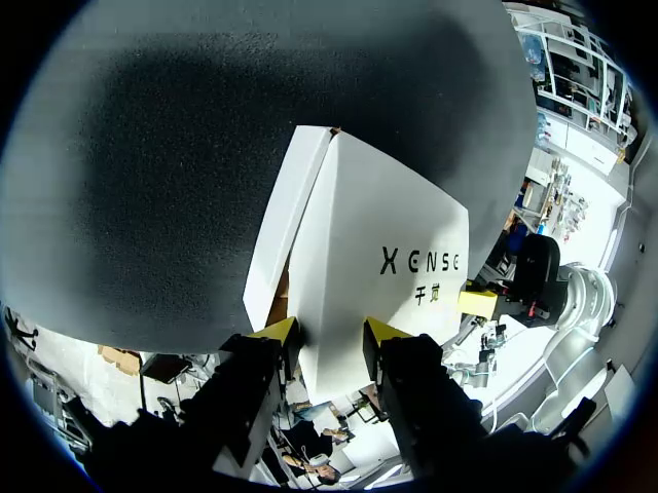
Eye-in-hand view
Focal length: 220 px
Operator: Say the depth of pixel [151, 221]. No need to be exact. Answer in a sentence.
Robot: Measured from the camera, pixel [151, 221] is 0.10 m away.
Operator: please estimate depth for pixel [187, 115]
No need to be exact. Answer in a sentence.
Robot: Pixel [187, 115] has a depth from the camera of 0.08 m.
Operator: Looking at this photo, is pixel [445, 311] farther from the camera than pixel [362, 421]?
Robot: No.
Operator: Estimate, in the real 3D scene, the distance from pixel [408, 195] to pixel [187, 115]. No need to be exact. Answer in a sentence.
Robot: Measured point to point, pixel [408, 195] and pixel [187, 115] are 0.14 m apart.
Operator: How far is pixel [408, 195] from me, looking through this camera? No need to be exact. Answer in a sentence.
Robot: From the lens, pixel [408, 195] is about 0.13 m away.
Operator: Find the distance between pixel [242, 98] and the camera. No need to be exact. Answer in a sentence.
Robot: Along the camera's viewing axis, pixel [242, 98] is 0.10 m out.
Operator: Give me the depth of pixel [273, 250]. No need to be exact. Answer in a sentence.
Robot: Along the camera's viewing axis, pixel [273, 250] is 0.12 m out.
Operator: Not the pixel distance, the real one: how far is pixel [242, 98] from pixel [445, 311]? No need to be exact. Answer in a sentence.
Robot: distance from pixel [242, 98] to pixel [445, 311] is roughly 0.24 m
